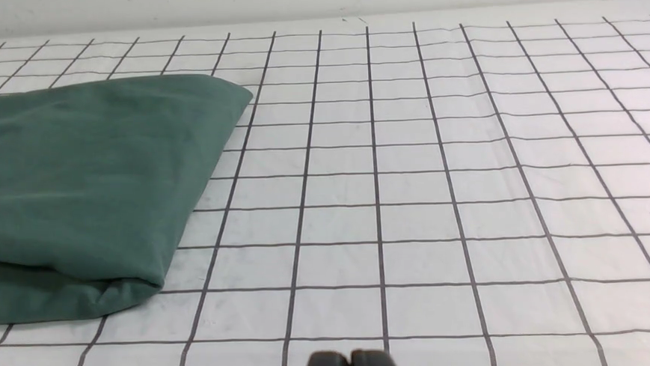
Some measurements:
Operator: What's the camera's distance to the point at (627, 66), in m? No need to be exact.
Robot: 0.59 m
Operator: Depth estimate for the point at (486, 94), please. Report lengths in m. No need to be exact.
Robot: 0.55 m
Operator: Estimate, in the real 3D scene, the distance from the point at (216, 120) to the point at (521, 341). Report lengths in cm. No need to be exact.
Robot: 27 cm
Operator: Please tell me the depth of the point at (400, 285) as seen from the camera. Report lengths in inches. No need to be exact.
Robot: 14 in
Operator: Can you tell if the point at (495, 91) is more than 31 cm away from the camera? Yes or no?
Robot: Yes
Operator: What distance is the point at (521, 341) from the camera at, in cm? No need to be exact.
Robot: 31 cm
